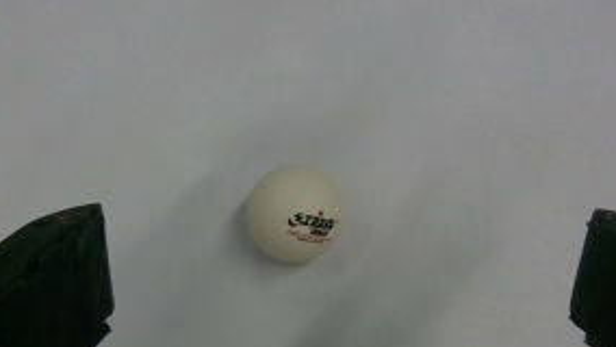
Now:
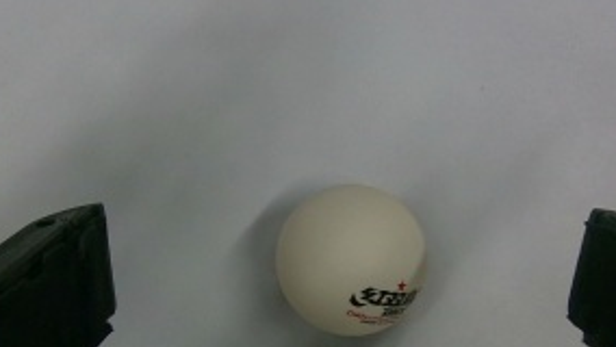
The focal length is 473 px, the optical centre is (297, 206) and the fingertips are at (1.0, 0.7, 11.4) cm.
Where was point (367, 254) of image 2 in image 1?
[299, 198]
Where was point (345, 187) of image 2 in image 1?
[289, 168]
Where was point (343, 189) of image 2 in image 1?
[290, 166]
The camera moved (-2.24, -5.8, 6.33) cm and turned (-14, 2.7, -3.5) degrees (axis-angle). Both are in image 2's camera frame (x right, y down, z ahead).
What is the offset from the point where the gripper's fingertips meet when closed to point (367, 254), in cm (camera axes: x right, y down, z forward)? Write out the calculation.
Same point in image 1: (299, 198)
Lens distortion: small
With the camera's turn undone = (299, 198) rotated by (14, -2.7, 3.5) degrees = (280, 79)
Parallax in y = 79 − 254 = -175 px
Pixels from centre = 79 − 206 = -127 px
Depth = (focal length × move down − pixels from centre × move ahead) ÷ parallax = (473 × (-5.8) − (-127) × 6.33) ÷ (-175) = (-2743.4 − (-803.91)) ÷ (-175) = -1939.49 ÷ (-175) = 11.1 cm
Right of the camera = (x − centre x) × depth ÷ focal length = (367 − 297) × 11.1 ÷ 473 = 1.6 cm
Down from the camera = (y − centre y) × depth ÷ focal length = (254 − 206) × 11.1 ÷ 473 = 1.1 cm
Offset = (right, down, depth) − fingertips = (1.6, 1.1, 11.1) − (1.0, 0.7, 11.4) = (0.6, 0.4, -0.3) cm
Would closing now pinch that exact spot? yes
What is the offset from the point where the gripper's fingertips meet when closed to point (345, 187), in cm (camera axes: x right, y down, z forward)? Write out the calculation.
Same point in image 1: (289, 168)
Lens distortion: small
With the camera's turn undone = (289, 168) rotated by (14, -2.7, 3.5) degrees = (272, 46)
Parallax in y = 46 − 187 = -141 px
Pixels from centre = 46 − 206 = -160 px
Depth = (focal length × move down − pixels from centre × move ahead) ÷ parallax = (473 × (-5.8) − (-160) × 6.33) ÷ (-141) = (-2743.4 − (-1012.8)) ÷ (-141) = -1730.6 ÷ (-141) = 12.3 cm
Right of the camera = (x − centre x) × depth ÷ focal length = (345 − 297) × 12.3 ÷ 473 = 1.2 cm
Down from the camera = (y − centre y) × depth ÷ focal length = (187 − 206) × 12.3 ÷ 473 = -0.5 cm
Offset = (right, down, depth) − fingertips = (1.2, -0.5, 12.3) − (1.0, 0.7, 11.4) = (0.2, -1.2, 0.9) cm
Would closing now pinch that exact spot? maybe
